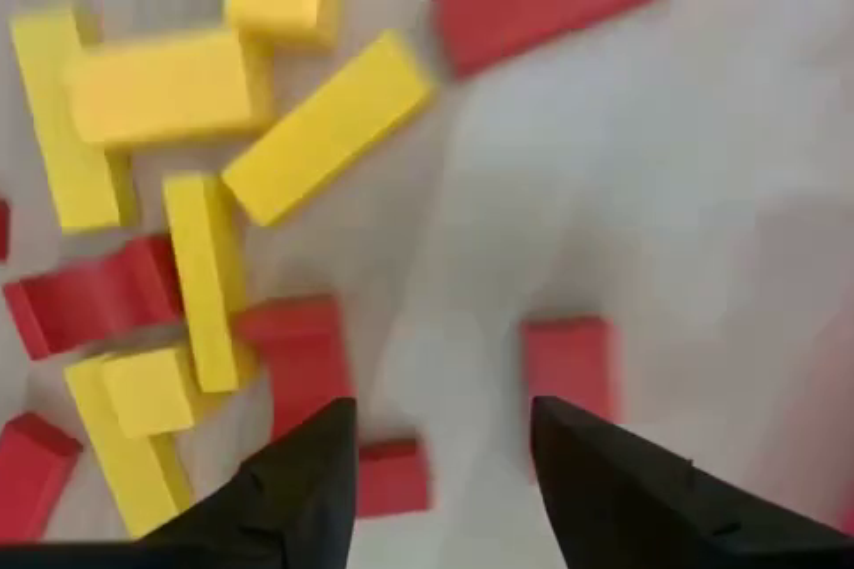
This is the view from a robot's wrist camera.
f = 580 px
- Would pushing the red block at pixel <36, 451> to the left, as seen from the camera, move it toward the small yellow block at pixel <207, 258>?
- No
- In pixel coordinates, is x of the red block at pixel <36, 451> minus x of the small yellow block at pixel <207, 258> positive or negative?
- Negative
